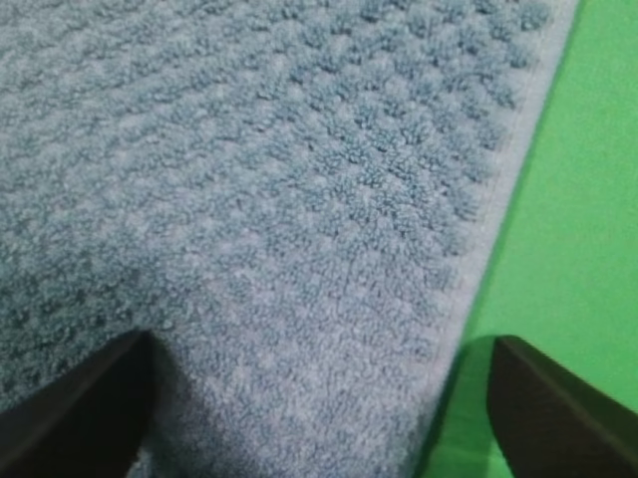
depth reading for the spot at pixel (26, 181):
5 in
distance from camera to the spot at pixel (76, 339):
5 in
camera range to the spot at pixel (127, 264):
5 in
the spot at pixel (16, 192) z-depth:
5 in
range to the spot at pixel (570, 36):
5 in
